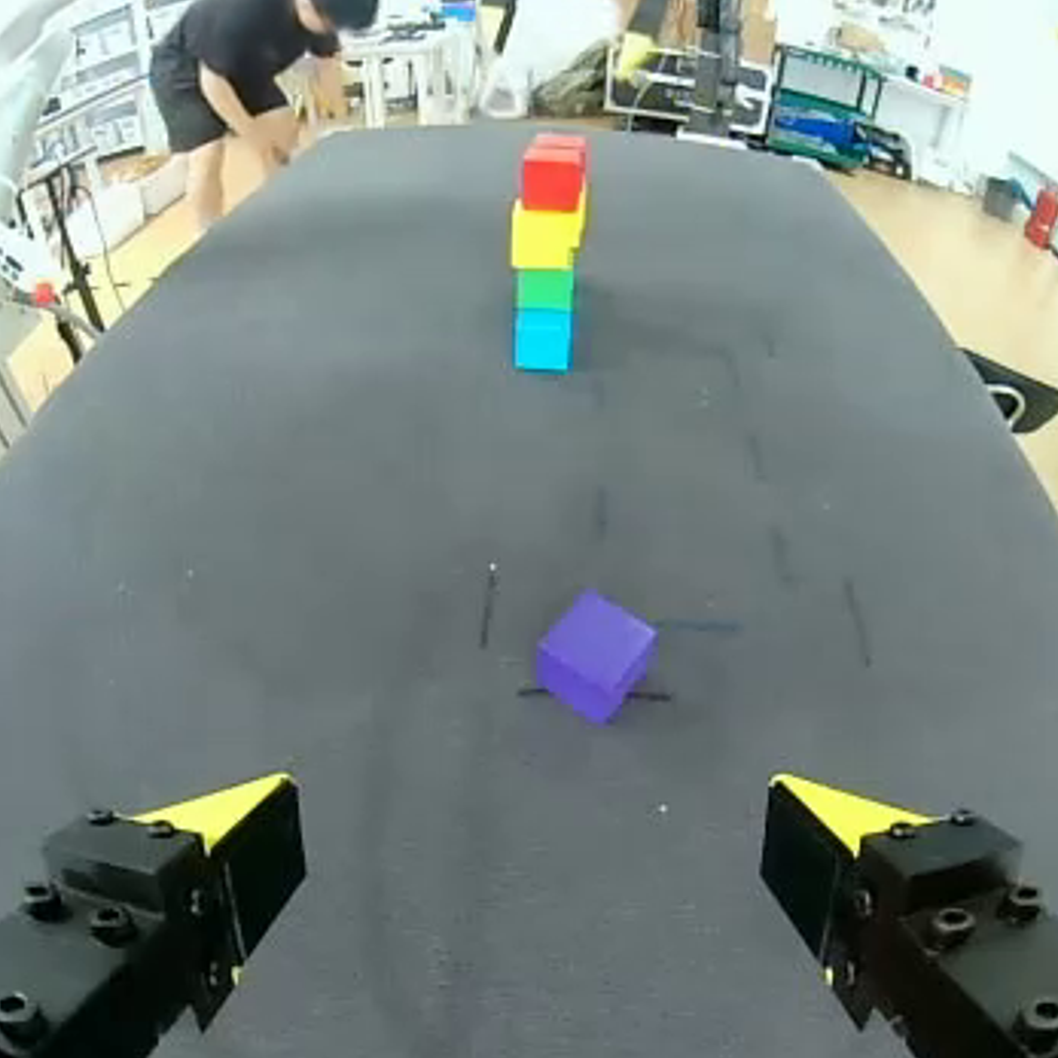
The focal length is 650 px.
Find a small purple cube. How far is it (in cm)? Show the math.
Location: (593, 650)
Edges: (561, 700), (626, 612)
Span in the image = √((626 − 561)² + (700 − 612)²) = 109 px
Real span ≈ 3.9 cm
Depth = focal length × real span ÷ span in the image = 650 × 3.9 ÷ 109 = 23.3 cm
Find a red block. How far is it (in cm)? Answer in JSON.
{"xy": [553, 169], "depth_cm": 28.8}
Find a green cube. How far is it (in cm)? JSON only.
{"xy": [541, 285], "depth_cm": 32.7}
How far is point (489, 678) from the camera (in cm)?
23.9
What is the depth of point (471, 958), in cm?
17.6
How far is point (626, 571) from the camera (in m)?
0.27
